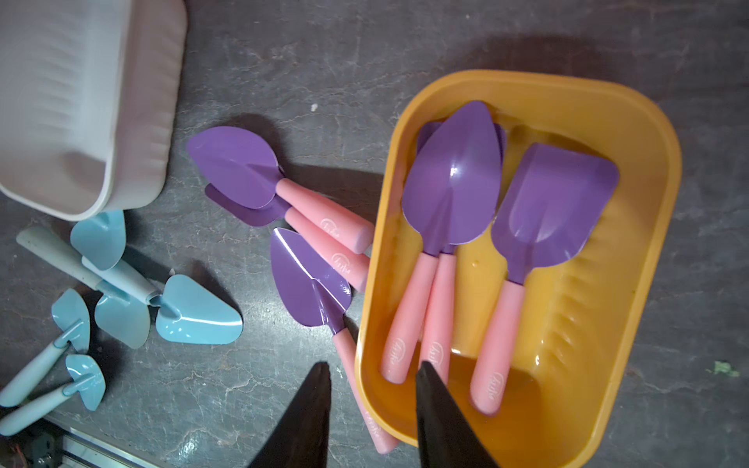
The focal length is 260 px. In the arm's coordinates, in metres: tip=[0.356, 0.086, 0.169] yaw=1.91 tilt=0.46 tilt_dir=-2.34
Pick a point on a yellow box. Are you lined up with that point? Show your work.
Yellow box: at (586, 296)
Where the gripper would land: (406, 277)
Gap right in the image ≈ 0.133 m
Gap up in the image ≈ 0.000 m
Image right, in the arm's axes = (cos(yaw), sin(yaw)) = (cos(1.91), sin(1.91)) = (-0.333, 0.943)
Image up, in the arm's axes = (-sin(yaw), cos(yaw)) = (-0.943, -0.333)
Move = gap right × image right + gap up × image up = 0.133 × (-0.333, 0.943) + 0.000 × (-0.943, -0.333) = (-0.044, 0.125) m
Goal = tip + move = (0.356, 0.086) + (-0.044, 0.125) = (0.312, 0.211) m
Length of the move = √((-0.044)² + 0.125²) = 0.133 m
Lined up (within 0.02 m)? 0.133 ≥ 0.02, so no
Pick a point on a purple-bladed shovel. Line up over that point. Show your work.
Purple-bladed shovel: at (451, 190)
Where the gripper would land: (406, 277)
Gap right in the image ≈ 0.036 m
Gap up in the image ≈ 0.073 m
Image right, in the arm's axes = (cos(yaw), sin(yaw)) = (cos(1.91), sin(1.91)) = (-0.333, 0.943)
Image up, in the arm's axes = (-sin(yaw), cos(yaw)) = (-0.943, -0.333)
Move = gap right × image right + gap up × image up = 0.036 × (-0.333, 0.943) + 0.073 × (-0.943, -0.333) = (-0.081, 0.010) m
Goal = tip + move = (0.356, 0.086) + (-0.081, 0.010) = (0.275, 0.096) m
Length of the move = √((-0.081)² + 0.010²) = 0.082 m
Lined up already (within 0.02 m)? 0.082 ≥ 0.02, so no
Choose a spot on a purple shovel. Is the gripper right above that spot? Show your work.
Purple shovel: at (313, 289)
Where the gripper would land: (406, 277)
Gap right in the image ≈ -0.095 m
Gap up in the image ≈ -0.019 m
Image right, in the arm's axes = (cos(yaw), sin(yaw)) = (cos(1.91), sin(1.91)) = (-0.333, 0.943)
Image up, in the arm's axes = (-sin(yaw), cos(yaw)) = (-0.943, -0.333)
Move = gap right × image right + gap up × image up = -0.095 × (-0.333, 0.943) + (-0.019) × (-0.943, -0.333) = (0.050, -0.083) m
Goal = tip + move = (0.356, 0.086) + (0.050, -0.083) = (0.406, 0.003) m
Length of the move = √(0.050² + (-0.083)²) = 0.097 m
Lined up (within 0.02 m)? 0.097 ≥ 0.02, so no
